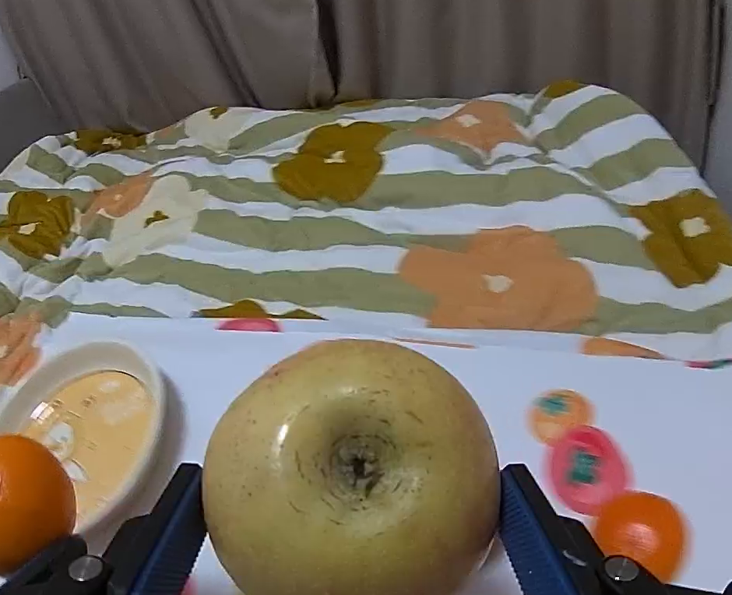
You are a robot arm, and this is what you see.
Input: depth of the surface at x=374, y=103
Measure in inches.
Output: 47.5 in.
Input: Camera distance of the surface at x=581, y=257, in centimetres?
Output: 65.0 cm.
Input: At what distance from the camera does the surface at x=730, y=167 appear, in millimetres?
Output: 924 mm.
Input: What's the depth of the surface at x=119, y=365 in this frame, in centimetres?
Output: 37.9 cm.
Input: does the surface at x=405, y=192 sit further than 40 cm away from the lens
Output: Yes.
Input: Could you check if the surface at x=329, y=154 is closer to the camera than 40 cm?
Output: No.
